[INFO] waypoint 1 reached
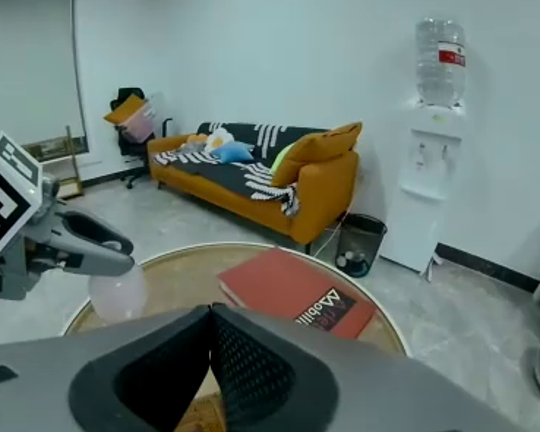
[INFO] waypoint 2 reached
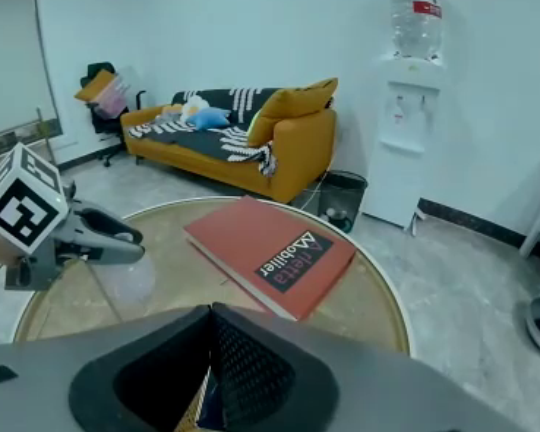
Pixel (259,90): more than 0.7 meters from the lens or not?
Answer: Yes
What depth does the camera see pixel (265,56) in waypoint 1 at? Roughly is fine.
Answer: Approximately 1.5 meters
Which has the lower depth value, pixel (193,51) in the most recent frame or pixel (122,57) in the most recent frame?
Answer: Pixel (193,51) in the most recent frame
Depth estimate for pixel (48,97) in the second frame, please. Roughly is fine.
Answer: Approximately 1.4 meters
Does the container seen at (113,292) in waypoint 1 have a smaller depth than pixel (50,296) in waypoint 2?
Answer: Yes
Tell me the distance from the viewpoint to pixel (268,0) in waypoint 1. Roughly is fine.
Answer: Approximately 1.3 meters
